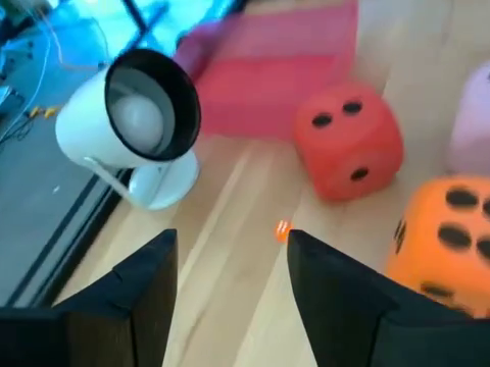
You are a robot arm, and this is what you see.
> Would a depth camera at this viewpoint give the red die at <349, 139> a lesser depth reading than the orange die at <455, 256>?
no
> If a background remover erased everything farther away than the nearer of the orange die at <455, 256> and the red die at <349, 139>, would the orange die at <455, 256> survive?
yes
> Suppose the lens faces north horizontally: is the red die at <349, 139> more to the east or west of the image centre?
east
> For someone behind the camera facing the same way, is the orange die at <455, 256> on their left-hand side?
no
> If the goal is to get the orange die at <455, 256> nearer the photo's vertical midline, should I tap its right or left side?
right
